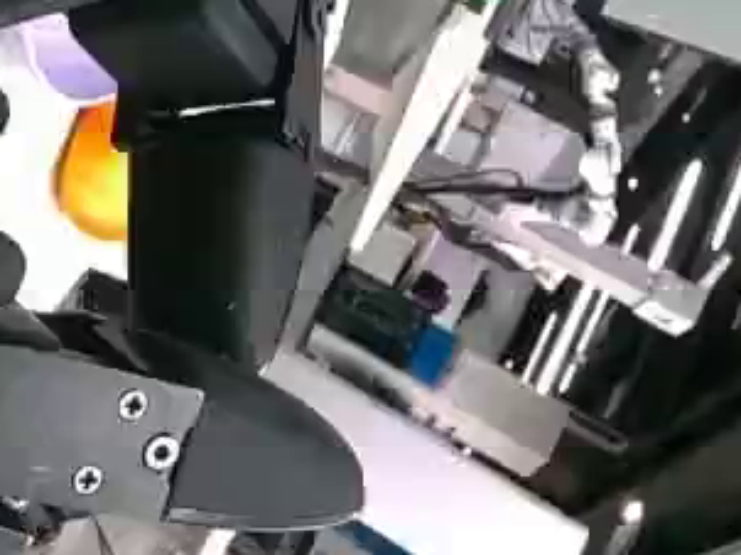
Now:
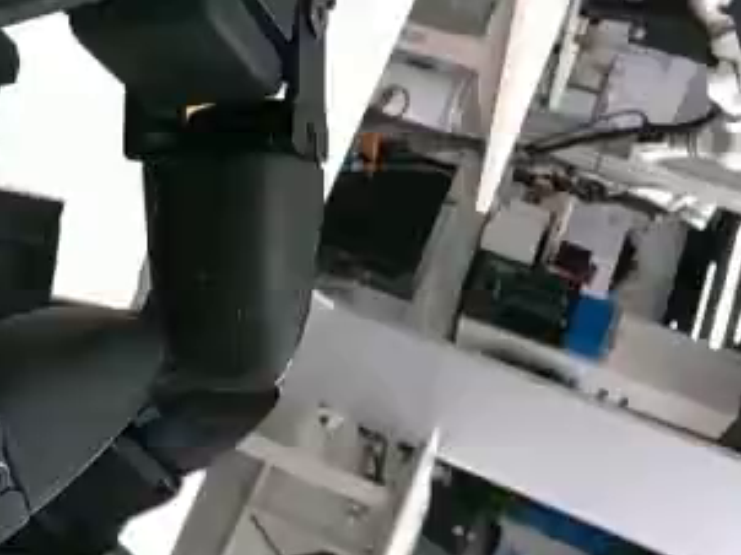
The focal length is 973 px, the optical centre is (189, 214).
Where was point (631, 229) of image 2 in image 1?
[488, 270]
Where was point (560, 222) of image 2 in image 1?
[424, 250]
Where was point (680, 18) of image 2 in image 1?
[569, 92]
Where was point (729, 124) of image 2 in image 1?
[593, 201]
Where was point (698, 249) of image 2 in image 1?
[543, 300]
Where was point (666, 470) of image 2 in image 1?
[475, 504]
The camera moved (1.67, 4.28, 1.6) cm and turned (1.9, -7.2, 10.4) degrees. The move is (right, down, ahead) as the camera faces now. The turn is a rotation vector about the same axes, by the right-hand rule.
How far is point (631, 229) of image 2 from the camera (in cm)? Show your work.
In image 1: (488, 270)
Lens distortion: small
Corrected for the turn = (488, 270) rotated by (-1.9, 7.2, -10.4) degrees = (637, 237)
Disparity in y = 237 - 229 = 8 px, too small to triangulate
Depth ≈ 483.7 cm
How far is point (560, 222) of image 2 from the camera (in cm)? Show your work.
In image 1: (424, 250)
Lens distortion: small
Corrected for the turn = (424, 250) rotated by (-1.9, 7.2, -10.4) degrees = (564, 228)
Disparity in y = 228 - 222 = 6 px, too small to triangulate
Depth ≈ 473.0 cm
